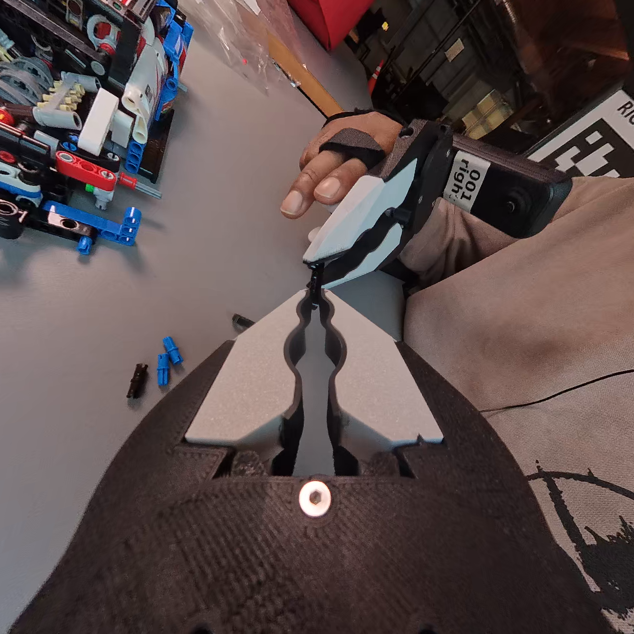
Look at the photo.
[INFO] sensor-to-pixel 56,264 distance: 0.131 m.
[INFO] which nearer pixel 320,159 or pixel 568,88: Pixel 320,159.
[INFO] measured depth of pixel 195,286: 0.176 m.
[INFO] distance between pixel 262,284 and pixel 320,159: 0.099 m.
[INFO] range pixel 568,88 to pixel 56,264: 6.356 m.
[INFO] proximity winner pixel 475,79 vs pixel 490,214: Pixel 490,214.
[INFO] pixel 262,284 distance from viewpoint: 0.217 m.
